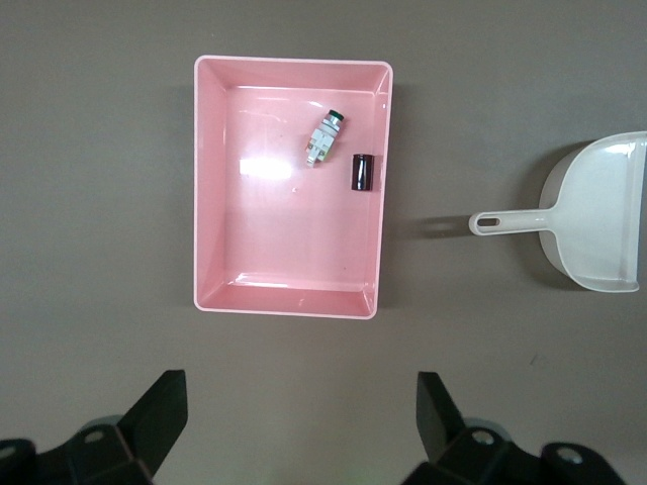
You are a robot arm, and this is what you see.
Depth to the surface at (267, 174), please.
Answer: 58.9 cm.
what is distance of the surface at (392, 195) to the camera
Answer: 59.0 cm.
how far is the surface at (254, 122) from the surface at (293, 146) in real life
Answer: 6.7 cm.
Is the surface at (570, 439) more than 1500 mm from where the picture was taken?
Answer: No.
